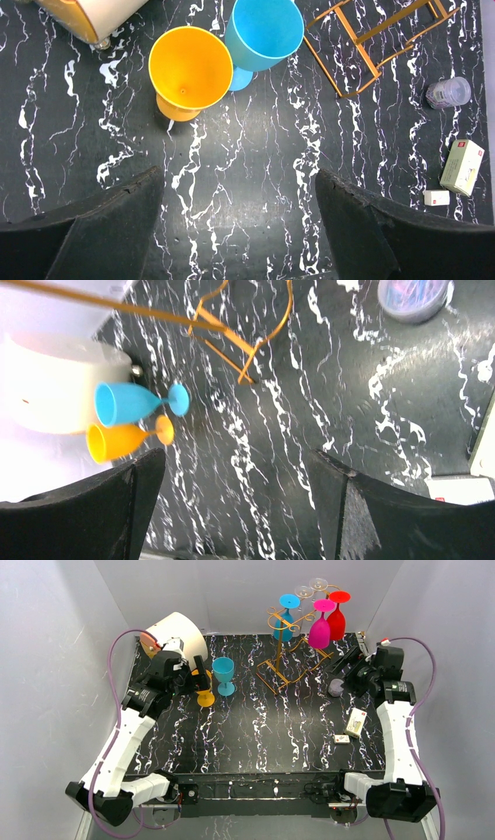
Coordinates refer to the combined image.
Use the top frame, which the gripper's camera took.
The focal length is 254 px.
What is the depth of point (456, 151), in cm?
56.0
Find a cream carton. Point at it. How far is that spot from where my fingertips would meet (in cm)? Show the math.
Where the fingertips would meet: at (239, 172), depth ≈ 14.9 cm
Cream carton: at (462, 166), depth ≈ 53.7 cm
Ahead = object depth − fingertip depth = 53.7 − 14.9 = 38.8 cm
Right of the fingertips ≈ 47.6 cm
Down from the fingertips ≈ 3.4 cm
Straight-line distance = √(ahead² + right² + down²) = √(38.8² + 47.6² + 3.4²) = 61.5 cm
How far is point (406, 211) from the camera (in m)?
0.083
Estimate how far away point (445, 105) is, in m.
0.541
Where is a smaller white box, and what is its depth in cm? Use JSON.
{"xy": [436, 198], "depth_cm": 53.9}
